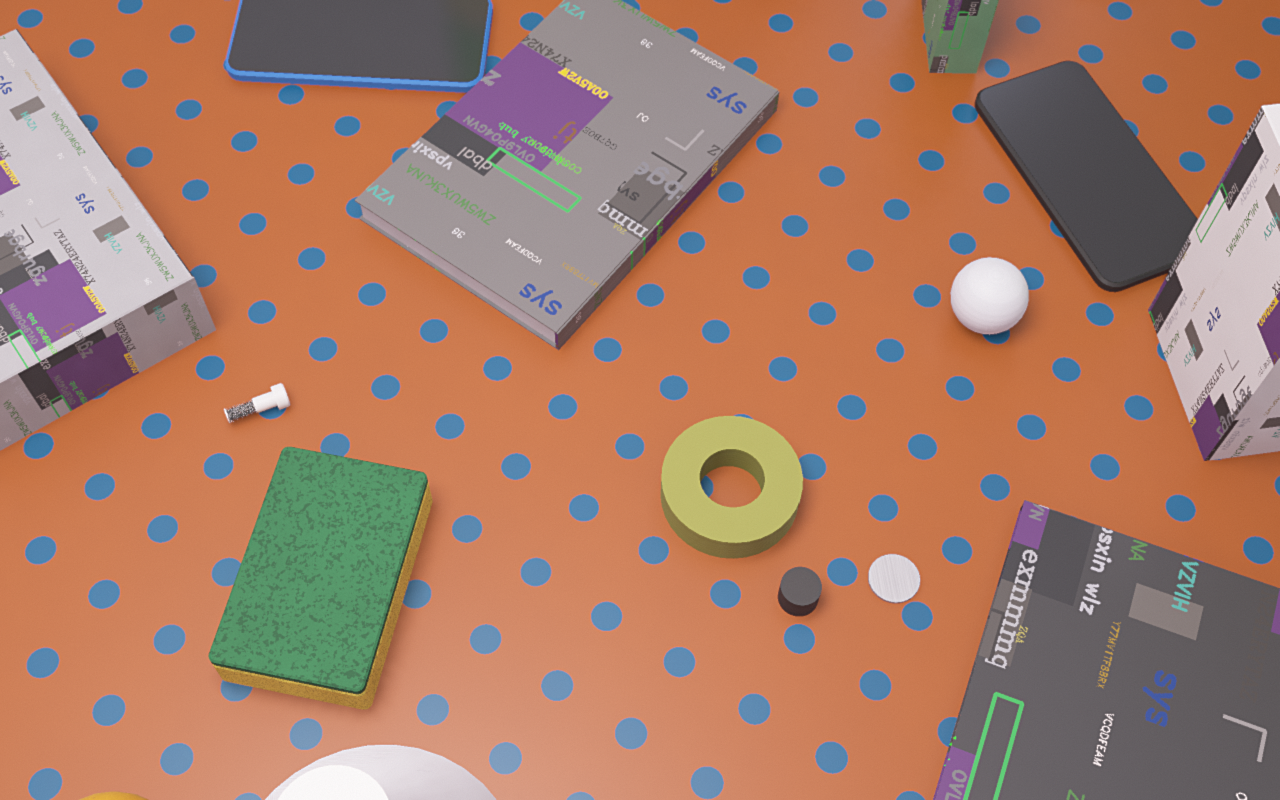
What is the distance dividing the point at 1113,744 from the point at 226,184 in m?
0.547

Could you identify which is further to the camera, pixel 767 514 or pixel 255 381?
pixel 255 381

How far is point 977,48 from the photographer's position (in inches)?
34.96

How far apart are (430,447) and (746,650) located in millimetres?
189

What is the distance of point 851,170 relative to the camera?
0.871 m

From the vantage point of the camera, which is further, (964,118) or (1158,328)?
(964,118)

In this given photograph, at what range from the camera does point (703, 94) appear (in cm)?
87.4

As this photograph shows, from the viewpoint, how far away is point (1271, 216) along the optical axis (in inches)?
27.00

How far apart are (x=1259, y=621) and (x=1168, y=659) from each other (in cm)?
5.0

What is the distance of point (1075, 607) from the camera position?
2.402 ft

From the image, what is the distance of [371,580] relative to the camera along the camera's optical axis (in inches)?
28.10

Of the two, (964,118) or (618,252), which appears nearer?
(618,252)

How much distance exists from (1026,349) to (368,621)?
0.369m

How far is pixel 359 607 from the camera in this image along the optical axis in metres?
0.707

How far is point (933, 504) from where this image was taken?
30.29 inches

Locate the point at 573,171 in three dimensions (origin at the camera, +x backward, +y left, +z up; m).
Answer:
(-0.846, 0.036, 0.125)

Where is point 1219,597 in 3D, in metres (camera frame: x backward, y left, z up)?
(-0.736, -0.276, -0.094)

